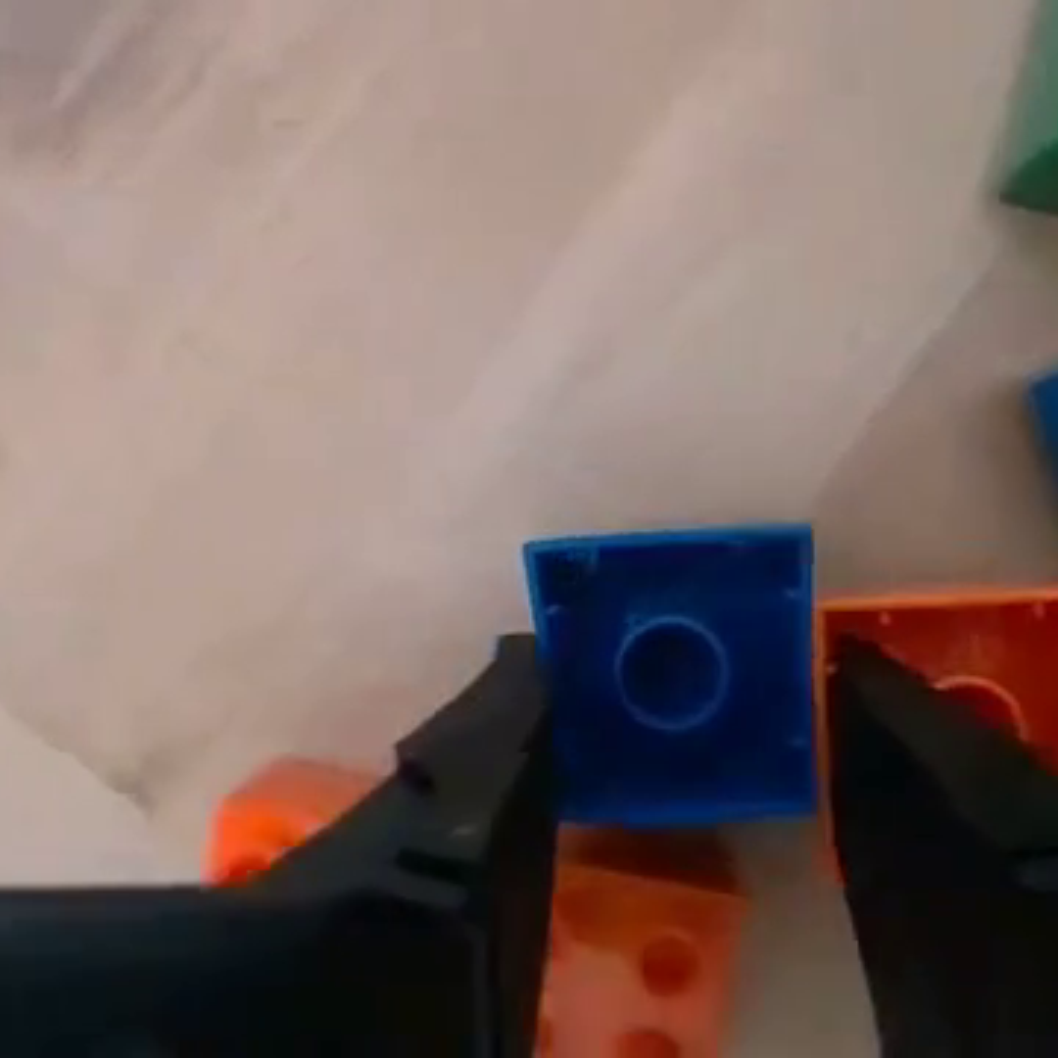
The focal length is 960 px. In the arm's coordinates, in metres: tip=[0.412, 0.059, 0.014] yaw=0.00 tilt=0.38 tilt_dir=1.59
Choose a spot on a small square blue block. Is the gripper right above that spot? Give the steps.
Small square blue block: at (671, 668)
Going straight down, the gripper lands at: (671, 703)
Error right in the image ~ 0.000 m
Error up in the image ~ 0.005 m
Image right, in the arm's axes = (cos(yaw), sin(yaw)) = (cos(0.00), sin(0.00)) = (1.000, 0.000)
Image up, in the arm's axes = (-sin(yaw), cos(yaw)) = (0.000, 1.000)
Move = error right * image right + error up * image up = 0.000 * (1.000, 0.000) + 0.005 * (0.000, 1.000) = (0.000, 0.005) m
New position = tip + move = (0.412, 0.059) + (0.000, 0.005) = (0.412, 0.064) m
Length of the move = sqrt(0.000**2 + 0.005**2) = 0.005 m
Lined up (within 0.02 m)? 0.005 < 0.02, so yes
